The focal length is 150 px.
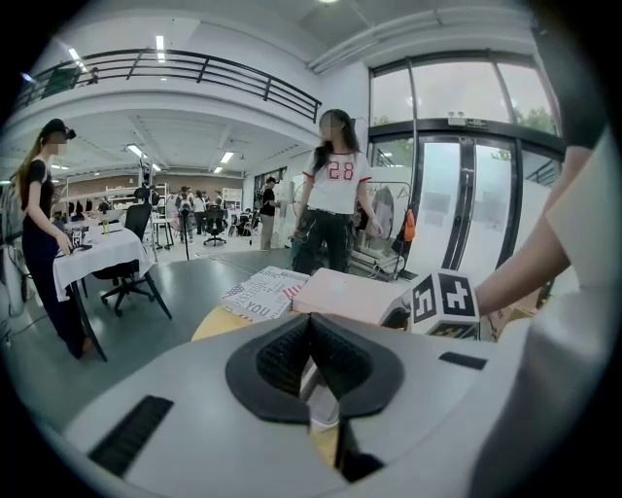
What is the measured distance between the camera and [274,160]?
14.680 ft

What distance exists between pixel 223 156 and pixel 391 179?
4111 millimetres

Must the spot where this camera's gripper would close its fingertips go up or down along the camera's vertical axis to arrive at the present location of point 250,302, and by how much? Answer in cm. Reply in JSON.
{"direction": "down", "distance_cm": 9.1}

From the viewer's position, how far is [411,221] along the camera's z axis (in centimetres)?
178.2

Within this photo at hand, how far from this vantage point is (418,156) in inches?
74.50

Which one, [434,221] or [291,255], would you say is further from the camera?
[291,255]

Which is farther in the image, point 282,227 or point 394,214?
point 282,227

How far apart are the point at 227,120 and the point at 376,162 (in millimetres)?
2750

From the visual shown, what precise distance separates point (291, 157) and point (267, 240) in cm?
260.9

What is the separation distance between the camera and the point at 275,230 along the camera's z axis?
13.010 ft

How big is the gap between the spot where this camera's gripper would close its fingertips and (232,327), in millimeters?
295

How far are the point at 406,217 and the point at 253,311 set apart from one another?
2173 millimetres

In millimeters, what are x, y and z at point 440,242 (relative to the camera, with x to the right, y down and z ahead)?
(2047, -31, 1835)

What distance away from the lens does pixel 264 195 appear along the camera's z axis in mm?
2933

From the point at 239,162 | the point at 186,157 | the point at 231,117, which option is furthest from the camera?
the point at 239,162

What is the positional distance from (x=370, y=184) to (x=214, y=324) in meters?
2.699

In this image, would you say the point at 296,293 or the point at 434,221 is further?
the point at 434,221

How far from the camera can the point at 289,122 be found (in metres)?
2.334

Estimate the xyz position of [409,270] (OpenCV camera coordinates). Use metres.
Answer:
(1.742, 0.456, 2.238)

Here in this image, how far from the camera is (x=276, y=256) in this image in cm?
291.3

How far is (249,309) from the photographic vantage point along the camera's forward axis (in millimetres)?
316

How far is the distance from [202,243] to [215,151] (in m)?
2.724

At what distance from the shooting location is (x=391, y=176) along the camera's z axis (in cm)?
228.5

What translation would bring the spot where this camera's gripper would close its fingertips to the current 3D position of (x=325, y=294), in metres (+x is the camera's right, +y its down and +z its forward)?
(0.037, 0.088, 0.293)

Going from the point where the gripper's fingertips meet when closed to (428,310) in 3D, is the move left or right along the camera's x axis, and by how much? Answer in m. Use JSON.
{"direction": "right", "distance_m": 0.130}

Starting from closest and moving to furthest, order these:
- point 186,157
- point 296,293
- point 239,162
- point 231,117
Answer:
point 296,293 < point 231,117 < point 186,157 < point 239,162

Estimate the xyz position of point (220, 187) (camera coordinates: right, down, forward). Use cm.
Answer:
(-338.7, -218.7, 487.0)
